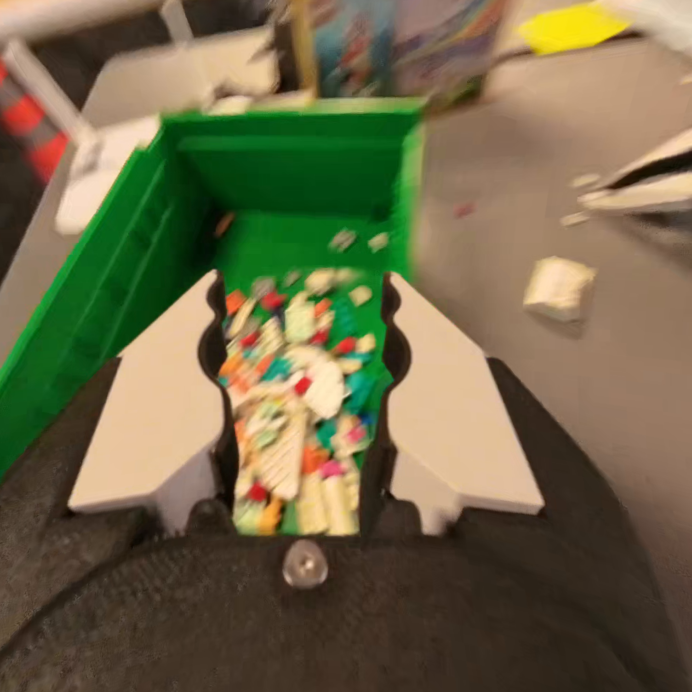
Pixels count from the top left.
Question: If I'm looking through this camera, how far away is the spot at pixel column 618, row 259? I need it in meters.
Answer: 0.313 m, roughly.

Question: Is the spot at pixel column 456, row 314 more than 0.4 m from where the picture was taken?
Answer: No

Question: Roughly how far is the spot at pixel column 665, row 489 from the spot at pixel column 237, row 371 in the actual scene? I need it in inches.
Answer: I'd say 10.9 in.

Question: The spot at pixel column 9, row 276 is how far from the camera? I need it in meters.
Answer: Approximately 0.339 m.

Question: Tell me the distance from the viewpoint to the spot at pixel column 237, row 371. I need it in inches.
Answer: Maybe 10.8 in.

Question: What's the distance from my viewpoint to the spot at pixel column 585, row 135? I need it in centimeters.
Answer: Roughly 37.0 cm from the viewpoint.

